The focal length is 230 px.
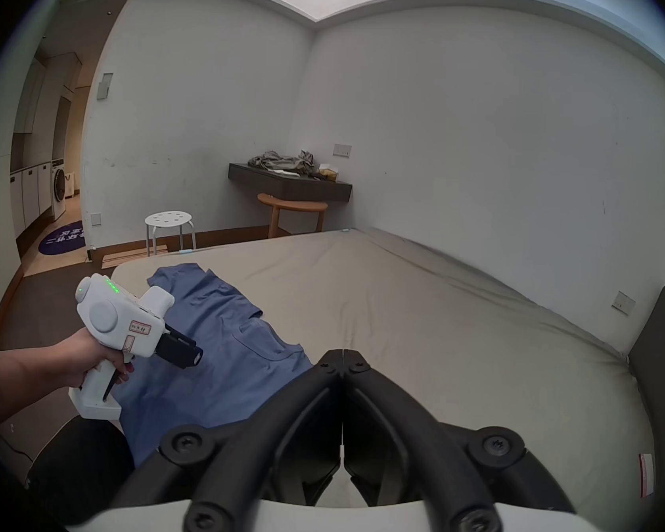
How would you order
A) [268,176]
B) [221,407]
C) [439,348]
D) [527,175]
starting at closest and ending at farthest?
1. [221,407]
2. [439,348]
3. [527,175]
4. [268,176]

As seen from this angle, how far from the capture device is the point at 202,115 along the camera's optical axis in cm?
137.6

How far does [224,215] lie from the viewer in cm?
194.4

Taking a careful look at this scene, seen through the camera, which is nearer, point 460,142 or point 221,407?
point 221,407

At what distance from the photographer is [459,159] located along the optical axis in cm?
106.2

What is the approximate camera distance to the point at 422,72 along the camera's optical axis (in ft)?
3.393

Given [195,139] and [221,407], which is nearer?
[221,407]

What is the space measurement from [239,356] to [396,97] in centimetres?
167.6

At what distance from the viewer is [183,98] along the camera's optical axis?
46.59 inches

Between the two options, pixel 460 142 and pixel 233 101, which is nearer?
pixel 460 142

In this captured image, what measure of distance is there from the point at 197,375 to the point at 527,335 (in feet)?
3.373

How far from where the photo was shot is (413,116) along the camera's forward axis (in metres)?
1.173

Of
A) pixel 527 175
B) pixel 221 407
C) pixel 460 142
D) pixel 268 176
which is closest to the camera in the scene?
pixel 221 407

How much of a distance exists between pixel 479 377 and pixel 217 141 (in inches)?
87.65

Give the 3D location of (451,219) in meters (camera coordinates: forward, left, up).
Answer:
(1.179, -0.700, 0.270)

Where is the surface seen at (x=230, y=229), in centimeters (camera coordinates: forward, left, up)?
(205.4, 100.0, 34.6)

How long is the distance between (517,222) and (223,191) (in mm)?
2236

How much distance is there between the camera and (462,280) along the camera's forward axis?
3.149ft

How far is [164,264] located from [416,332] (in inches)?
32.29

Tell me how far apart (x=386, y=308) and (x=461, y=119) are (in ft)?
3.876

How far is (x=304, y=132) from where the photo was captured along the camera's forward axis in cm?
185.0

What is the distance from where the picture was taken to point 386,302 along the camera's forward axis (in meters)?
0.697

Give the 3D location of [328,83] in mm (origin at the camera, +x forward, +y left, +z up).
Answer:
(1549, 58, 1599)
